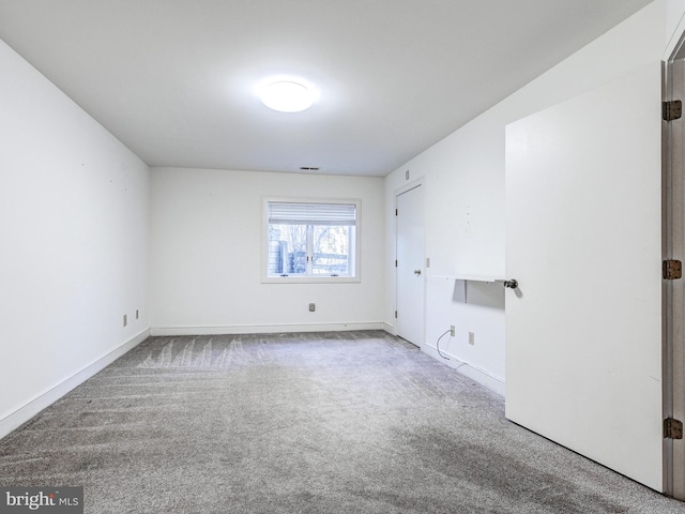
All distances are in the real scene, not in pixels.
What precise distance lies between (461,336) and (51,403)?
11.2ft

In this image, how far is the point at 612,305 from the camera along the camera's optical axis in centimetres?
196

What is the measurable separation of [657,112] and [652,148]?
0.16 metres

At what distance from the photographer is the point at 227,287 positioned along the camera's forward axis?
5672 mm

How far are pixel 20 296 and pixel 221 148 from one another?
267 cm

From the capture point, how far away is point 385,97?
3.14 m

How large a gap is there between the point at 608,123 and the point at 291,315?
15.3ft

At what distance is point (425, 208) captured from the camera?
15.1ft

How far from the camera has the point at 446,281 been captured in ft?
13.4

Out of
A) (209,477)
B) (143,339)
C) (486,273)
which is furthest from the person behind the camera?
(143,339)

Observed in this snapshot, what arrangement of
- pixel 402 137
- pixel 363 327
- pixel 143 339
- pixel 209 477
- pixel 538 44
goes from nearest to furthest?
pixel 209 477
pixel 538 44
pixel 402 137
pixel 143 339
pixel 363 327

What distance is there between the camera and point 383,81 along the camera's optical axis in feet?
9.37

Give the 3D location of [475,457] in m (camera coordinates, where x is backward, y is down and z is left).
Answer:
(-2.07, 1.07, -0.71)

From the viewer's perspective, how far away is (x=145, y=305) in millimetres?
5277

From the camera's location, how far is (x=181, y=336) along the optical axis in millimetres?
5430

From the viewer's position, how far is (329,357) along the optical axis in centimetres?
431

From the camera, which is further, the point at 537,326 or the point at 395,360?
the point at 395,360

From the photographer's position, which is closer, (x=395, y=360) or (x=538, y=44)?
(x=538, y=44)

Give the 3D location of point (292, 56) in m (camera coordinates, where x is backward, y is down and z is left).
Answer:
(-2.50, -1.29, 0.32)

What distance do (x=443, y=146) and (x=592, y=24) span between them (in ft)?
6.72

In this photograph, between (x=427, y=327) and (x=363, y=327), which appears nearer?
(x=427, y=327)

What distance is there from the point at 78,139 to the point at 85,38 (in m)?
1.29

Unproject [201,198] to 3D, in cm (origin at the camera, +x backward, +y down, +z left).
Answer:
(-562, -84, 203)
